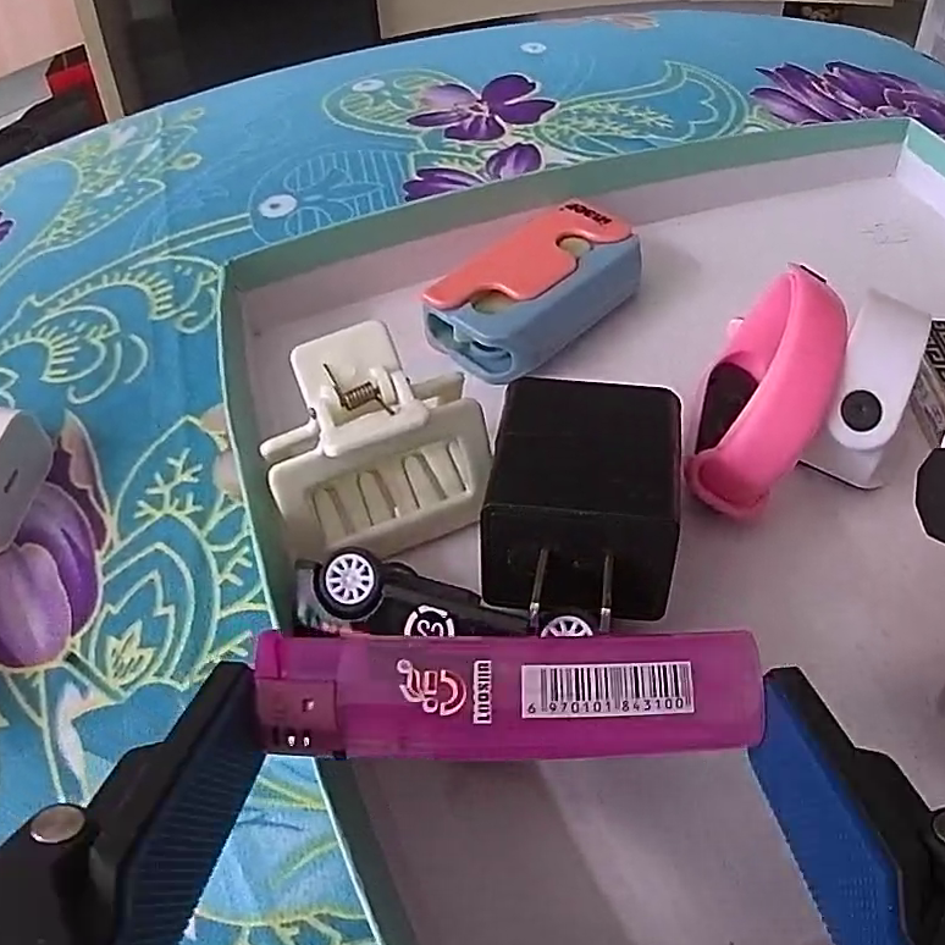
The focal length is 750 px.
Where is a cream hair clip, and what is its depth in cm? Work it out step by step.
Pixel: (371, 449)
Edges: (266, 472), (480, 408)
Span in pixels = sqrt((480 - 266)^2 + (472 - 408)^2) = 223 px
Actual span ≈ 5.0 cm
Depth = focal length * actual span / span in pixels = 750 * 5.0 / 223 = 16.8 cm
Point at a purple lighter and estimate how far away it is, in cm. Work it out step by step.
Pixel: (509, 694)
Edges: (505, 637), (506, 761)
Span in pixels = sqrt((506 - 505)^2 + (761 - 637)^2) = 124 px
Actual span ≈ 1.9 cm
Depth = focal length * actual span / span in pixels = 750 * 1.9 / 124 = 11.5 cm
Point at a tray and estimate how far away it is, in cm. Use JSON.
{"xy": [364, 866], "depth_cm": 11.8}
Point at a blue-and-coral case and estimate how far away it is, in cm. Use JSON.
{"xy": [536, 304], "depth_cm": 20.9}
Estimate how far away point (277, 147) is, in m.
0.299
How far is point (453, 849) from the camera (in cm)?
13.9
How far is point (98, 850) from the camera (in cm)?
6.6
